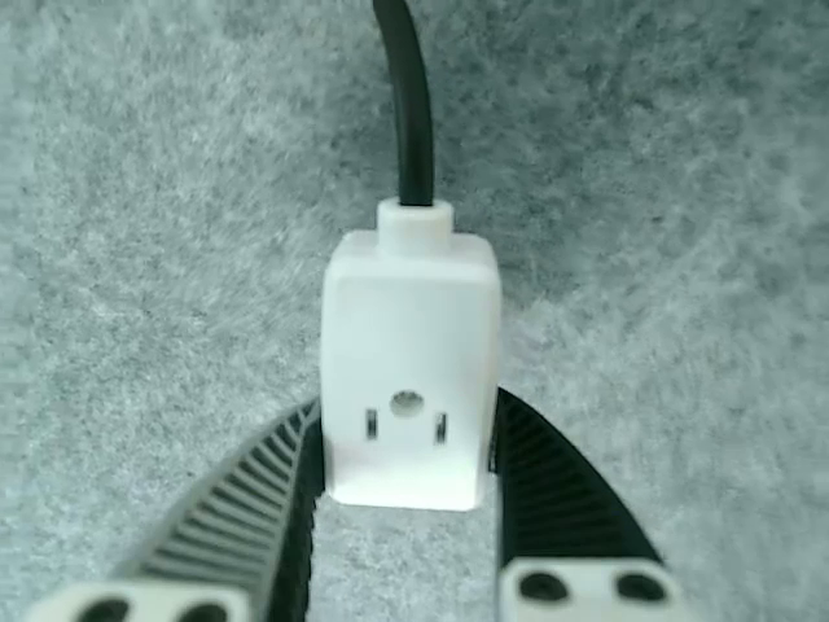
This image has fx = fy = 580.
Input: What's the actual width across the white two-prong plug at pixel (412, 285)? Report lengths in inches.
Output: 1.2 inches
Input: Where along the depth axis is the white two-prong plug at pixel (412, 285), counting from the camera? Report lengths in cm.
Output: 10.1 centimeters
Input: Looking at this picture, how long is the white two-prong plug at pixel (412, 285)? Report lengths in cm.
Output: 5.8 centimeters
